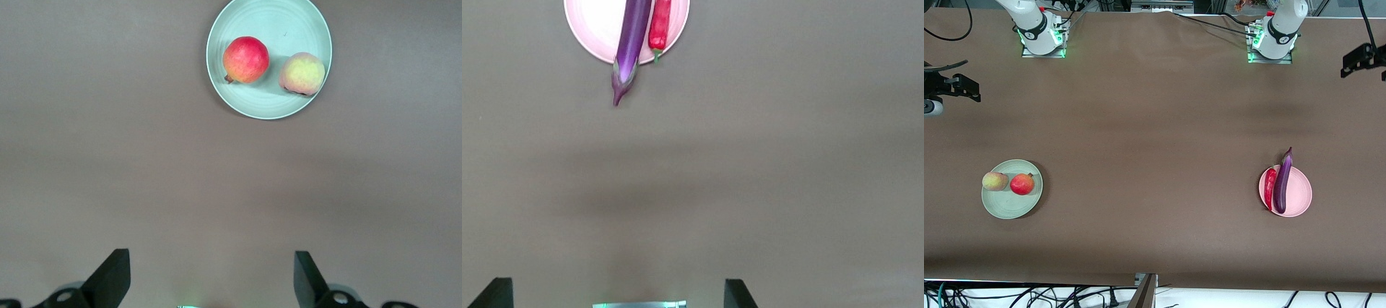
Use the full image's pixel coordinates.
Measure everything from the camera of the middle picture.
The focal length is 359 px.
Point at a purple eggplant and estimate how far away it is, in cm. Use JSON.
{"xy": [632, 3], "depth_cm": 54.1}
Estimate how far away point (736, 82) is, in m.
0.617
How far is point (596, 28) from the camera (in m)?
0.588
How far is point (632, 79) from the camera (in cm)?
58.5
